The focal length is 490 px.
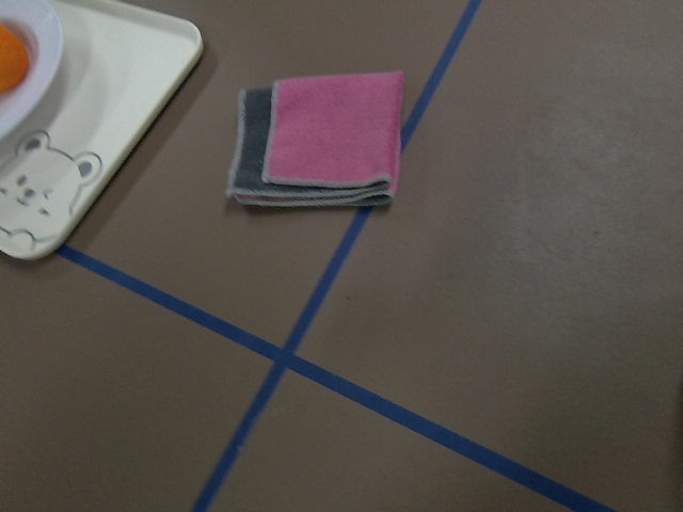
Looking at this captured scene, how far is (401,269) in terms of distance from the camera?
34.9cm

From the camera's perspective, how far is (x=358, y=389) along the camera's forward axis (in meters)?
0.325

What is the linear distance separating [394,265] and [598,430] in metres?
0.161

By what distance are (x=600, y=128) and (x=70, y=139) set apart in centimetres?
45.0

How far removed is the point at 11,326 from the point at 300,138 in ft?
0.906

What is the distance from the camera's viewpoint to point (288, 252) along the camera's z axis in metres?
0.371

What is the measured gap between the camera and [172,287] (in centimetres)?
37.8

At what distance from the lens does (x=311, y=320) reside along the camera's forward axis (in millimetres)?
348

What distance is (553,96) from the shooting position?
375 mm

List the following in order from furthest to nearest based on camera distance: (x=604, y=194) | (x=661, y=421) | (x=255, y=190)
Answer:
(x=255, y=190) → (x=604, y=194) → (x=661, y=421)

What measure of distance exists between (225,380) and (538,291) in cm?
22.1

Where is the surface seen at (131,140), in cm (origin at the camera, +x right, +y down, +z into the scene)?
(-18.3, -10.0, 43.0)

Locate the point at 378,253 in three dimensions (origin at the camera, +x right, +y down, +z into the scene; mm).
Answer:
(27, -1, 357)

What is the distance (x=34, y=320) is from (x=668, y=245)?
0.466 metres

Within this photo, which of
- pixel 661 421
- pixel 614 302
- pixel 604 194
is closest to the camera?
pixel 661 421

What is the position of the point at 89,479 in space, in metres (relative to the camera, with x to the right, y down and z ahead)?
(-0.173, 0.155, 0.337)

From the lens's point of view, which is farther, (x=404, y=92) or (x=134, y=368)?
(x=404, y=92)

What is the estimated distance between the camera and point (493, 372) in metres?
0.313

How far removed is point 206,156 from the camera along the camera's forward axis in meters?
0.420

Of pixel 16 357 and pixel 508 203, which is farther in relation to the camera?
pixel 16 357

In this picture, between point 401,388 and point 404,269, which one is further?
point 404,269

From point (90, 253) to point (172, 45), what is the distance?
0.717 feet

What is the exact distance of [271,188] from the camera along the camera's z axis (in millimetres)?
381
